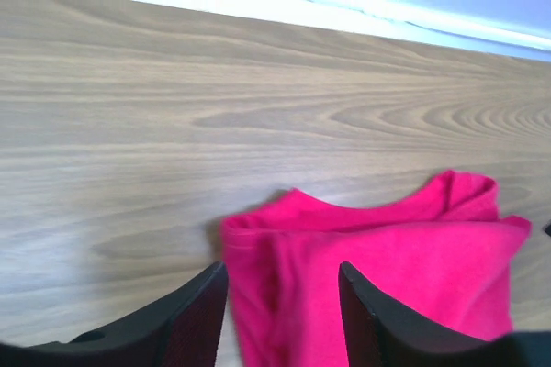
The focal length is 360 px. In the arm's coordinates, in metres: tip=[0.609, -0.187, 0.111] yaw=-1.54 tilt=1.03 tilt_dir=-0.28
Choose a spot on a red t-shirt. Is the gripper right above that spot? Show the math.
Red t-shirt: pixel (385, 275)
Spot straight below the gripper: (234, 265)
Gap right in the picture ≈ 0.094 m
Gap up in the picture ≈ -0.008 m
Picture right, in the arm's axes = (cos(yaw), sin(yaw)) = (cos(-1.54), sin(-1.54)) = (0.031, -1.000)
Picture up, in the arm's axes = (-sin(yaw), cos(yaw)) = (1.000, 0.031)
Move = gap right × picture right + gap up × picture up = 0.094 × (0.031, -1.000) + (-0.008) × (1.000, 0.031) = (-0.005, -0.094) m
Goal = tip + move = (0.609, -0.187) + (-0.005, -0.094) = (0.604, -0.281) m
Distance to move = √((-0.005)² + (-0.094)²) = 0.094 m
Lined up (within 0.02 m)? 0.094 ≥ 0.02, so no
